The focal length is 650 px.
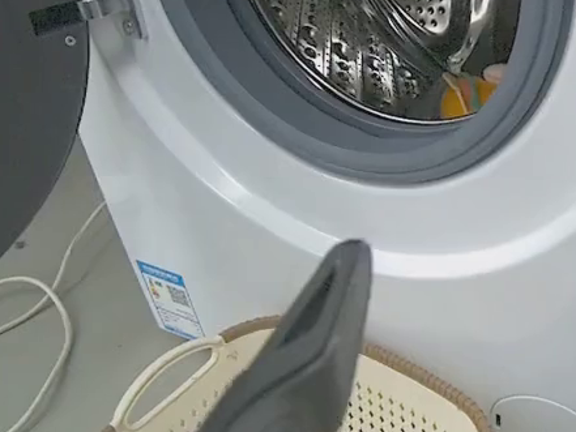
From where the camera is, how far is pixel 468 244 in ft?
1.612

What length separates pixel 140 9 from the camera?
583mm

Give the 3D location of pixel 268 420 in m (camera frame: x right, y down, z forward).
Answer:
(-0.002, 0.024, 0.079)

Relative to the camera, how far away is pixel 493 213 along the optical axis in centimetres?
46.3

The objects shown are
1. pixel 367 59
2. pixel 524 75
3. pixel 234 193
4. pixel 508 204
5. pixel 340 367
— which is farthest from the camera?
pixel 367 59

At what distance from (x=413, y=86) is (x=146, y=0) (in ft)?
1.169

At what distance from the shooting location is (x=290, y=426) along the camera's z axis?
80mm

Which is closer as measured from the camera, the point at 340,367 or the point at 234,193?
the point at 340,367

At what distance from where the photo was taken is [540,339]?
1.570 ft

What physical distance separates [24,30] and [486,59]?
1.681ft

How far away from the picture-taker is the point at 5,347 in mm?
942

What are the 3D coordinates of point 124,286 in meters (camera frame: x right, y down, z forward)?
(-0.219, 0.100, 1.000)

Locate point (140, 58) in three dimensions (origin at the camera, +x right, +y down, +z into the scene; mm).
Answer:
(-122, -137, 616)

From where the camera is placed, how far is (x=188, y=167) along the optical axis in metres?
0.634

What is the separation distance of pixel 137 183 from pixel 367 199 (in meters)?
0.261

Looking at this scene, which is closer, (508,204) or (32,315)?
(508,204)

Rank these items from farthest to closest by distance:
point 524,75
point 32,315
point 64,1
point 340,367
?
point 32,315 → point 64,1 → point 524,75 → point 340,367

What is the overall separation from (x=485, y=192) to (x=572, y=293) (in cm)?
9.9

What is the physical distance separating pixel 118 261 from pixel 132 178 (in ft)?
1.251

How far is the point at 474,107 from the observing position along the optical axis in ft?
2.051

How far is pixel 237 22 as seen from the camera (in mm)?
592

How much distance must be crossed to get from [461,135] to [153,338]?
57.7cm

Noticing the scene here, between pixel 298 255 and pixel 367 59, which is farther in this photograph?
pixel 367 59
